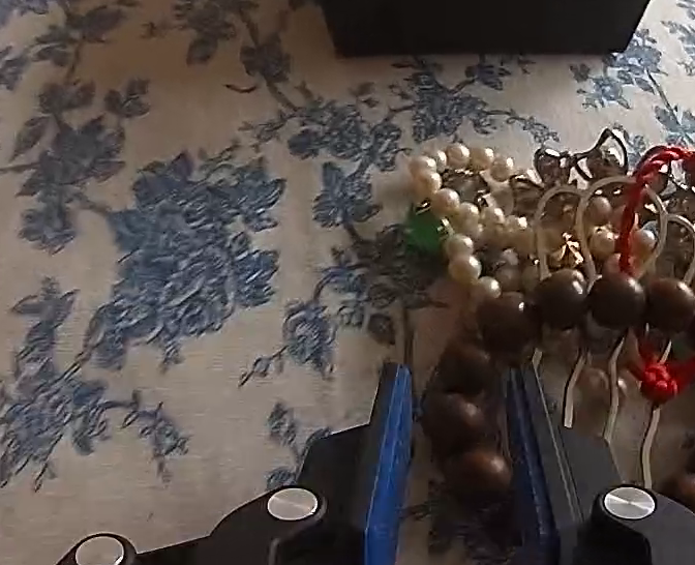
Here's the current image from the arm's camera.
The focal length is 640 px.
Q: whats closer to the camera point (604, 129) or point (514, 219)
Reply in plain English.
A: Point (514, 219), I think.
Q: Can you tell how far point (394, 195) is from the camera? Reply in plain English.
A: Estimated at 18.6cm.
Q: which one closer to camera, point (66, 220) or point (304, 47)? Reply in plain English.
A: Point (66, 220) is the nearer one.
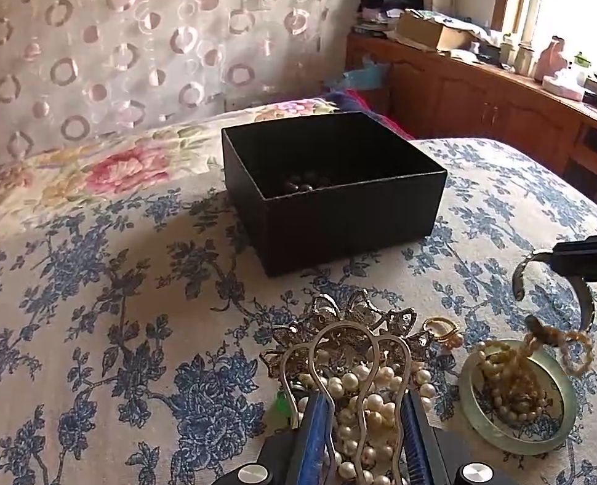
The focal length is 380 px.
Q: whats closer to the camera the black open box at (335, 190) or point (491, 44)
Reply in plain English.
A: The black open box at (335, 190), I think.
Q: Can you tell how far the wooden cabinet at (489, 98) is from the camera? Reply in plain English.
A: Estimated at 135.0cm.
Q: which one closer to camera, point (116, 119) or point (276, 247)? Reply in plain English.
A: Point (276, 247) is the nearer one.
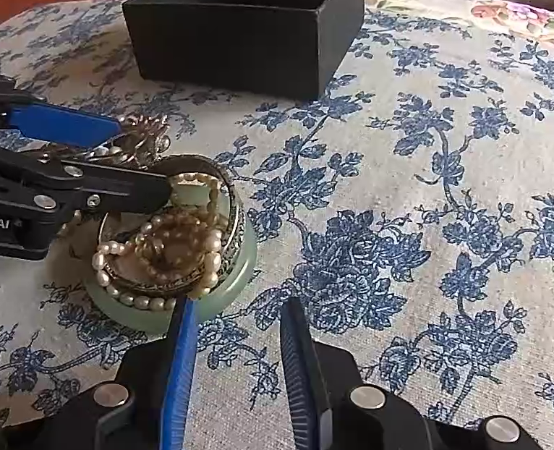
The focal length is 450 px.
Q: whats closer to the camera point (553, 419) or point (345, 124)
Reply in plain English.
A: Point (553, 419), I think.
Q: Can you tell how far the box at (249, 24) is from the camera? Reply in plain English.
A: Estimated at 22.5cm.
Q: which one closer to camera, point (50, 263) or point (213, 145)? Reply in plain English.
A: Point (50, 263) is the nearer one.
